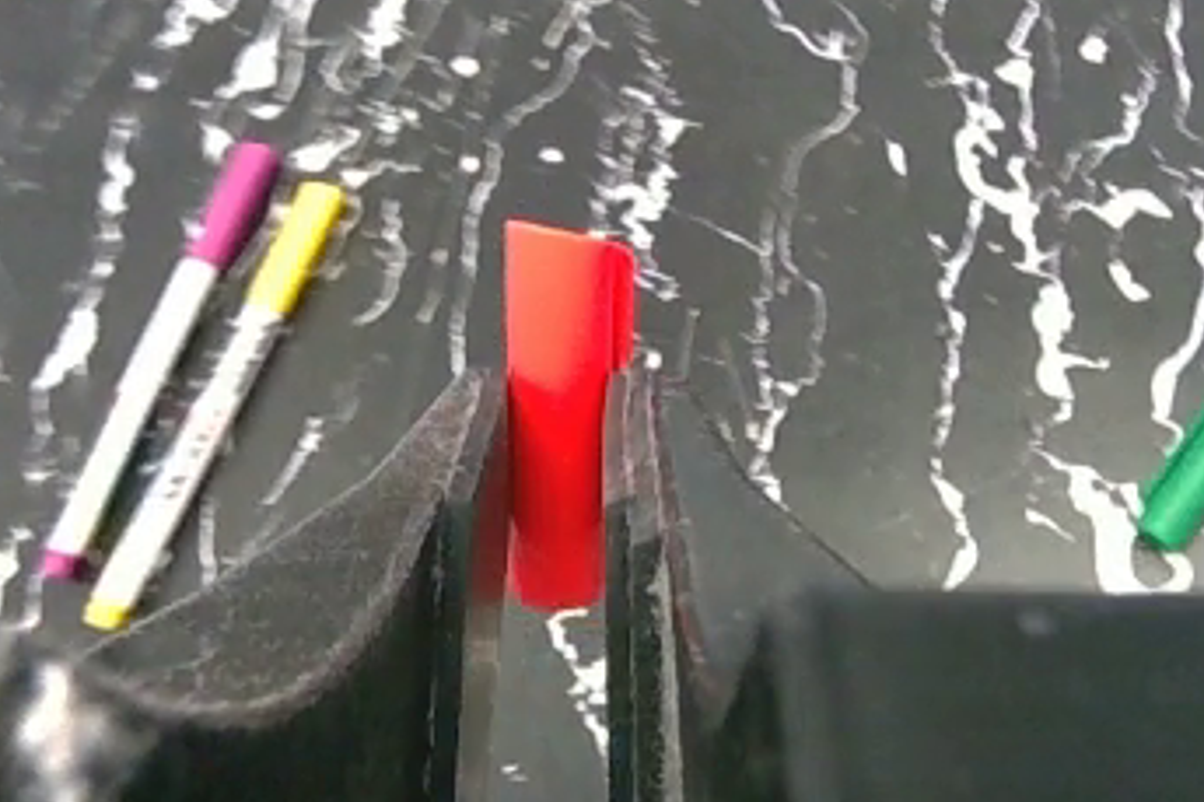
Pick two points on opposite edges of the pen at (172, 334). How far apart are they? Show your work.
Real span ≈ 14.2 cm
Endpoints: (53, 577), (265, 146)
Apparent span = √((265 - 53)² + (577 - 146)²) = 480 px
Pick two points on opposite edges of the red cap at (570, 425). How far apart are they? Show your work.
Real span ≈ 3.9 cm
Endpoints: (570, 232), (570, 607)
Apparent span = 607 - 232 = 375 px
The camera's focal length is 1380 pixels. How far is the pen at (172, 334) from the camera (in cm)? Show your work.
Distance from the camera = focal length · real span / apparent span = 1380 · 14.2 / 480 = 40.8 cm
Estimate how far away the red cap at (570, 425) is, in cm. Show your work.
Distance from the camera = focal length · real span / apparent span = 1380 · 3.9 / 375 = 14.4 cm
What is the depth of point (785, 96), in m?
0.391
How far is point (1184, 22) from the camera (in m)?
0.360
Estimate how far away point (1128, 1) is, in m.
0.368
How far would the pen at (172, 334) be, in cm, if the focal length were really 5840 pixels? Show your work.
Distance from the camera = focal length · real span / apparent span = 5840 · 14.2 / 480 = 172.8 cm
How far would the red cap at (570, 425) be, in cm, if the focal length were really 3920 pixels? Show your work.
Distance from the camera = focal length · real span / apparent span = 3920 · 3.9 / 375 = 40.8 cm
